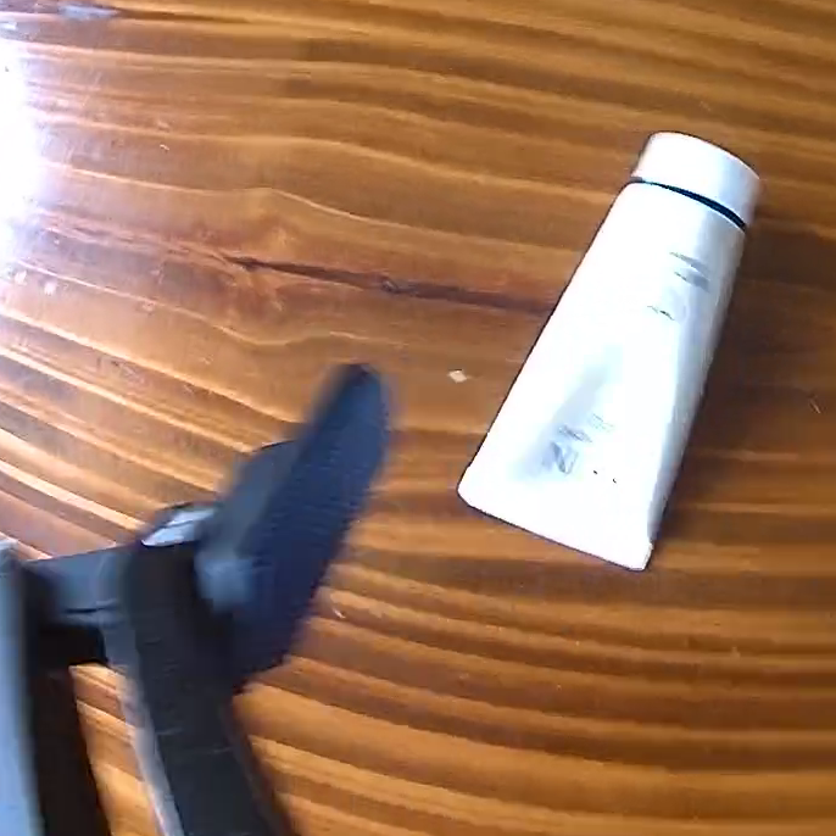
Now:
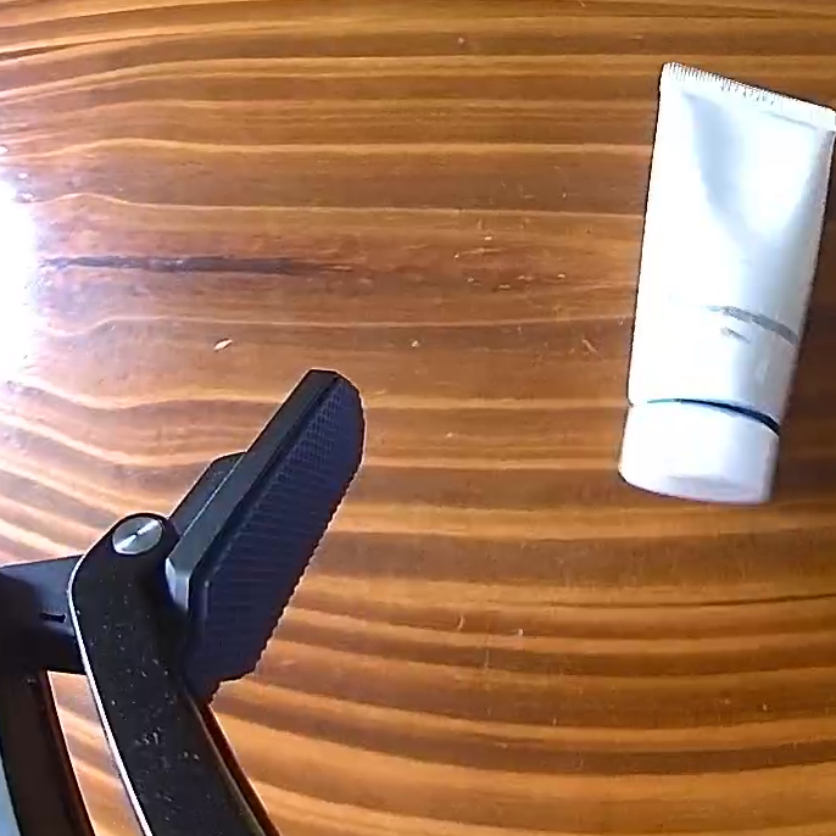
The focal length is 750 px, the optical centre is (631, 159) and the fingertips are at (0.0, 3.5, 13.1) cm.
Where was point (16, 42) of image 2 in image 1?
[177, 2]
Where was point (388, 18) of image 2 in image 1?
[610, 65]
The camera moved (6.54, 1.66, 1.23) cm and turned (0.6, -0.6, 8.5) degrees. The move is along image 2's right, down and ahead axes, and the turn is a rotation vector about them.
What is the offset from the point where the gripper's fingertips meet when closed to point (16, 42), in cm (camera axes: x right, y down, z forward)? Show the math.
Match in image 1: (177, 2)
Lens distortion: too large to triangulate
Depth: about 20.3 cm
Right of the camera: about -22.5 cm
Down from the camera: about -4.3 cm
From the fingertips = (right, down, depth) - fingertips = (-22.5, -4.3, 20.3) - (0.0, 3.5, 13.1) = (-22.5, -7.8, 7.2) cm
Between the fingers? no
